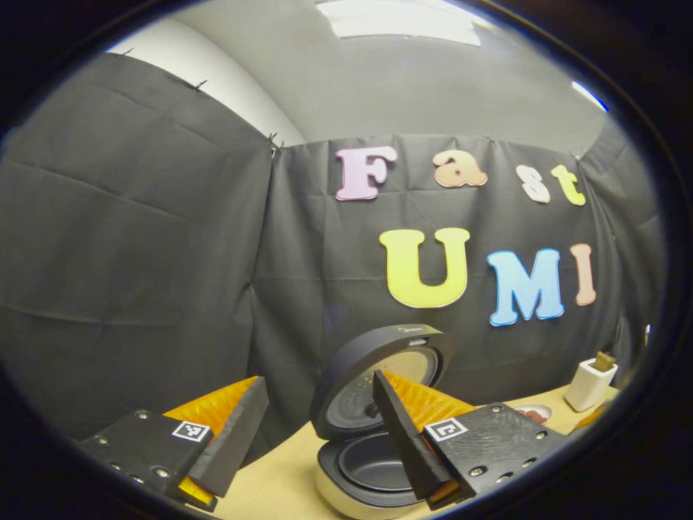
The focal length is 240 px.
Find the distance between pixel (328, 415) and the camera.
About 26.7 cm.
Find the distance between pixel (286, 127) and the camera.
About 245.3 cm.
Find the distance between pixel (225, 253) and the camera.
About 81.6 cm.
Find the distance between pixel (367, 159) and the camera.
About 103.6 cm.
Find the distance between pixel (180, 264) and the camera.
About 61.2 cm.
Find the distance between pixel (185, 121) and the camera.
About 60.1 cm.
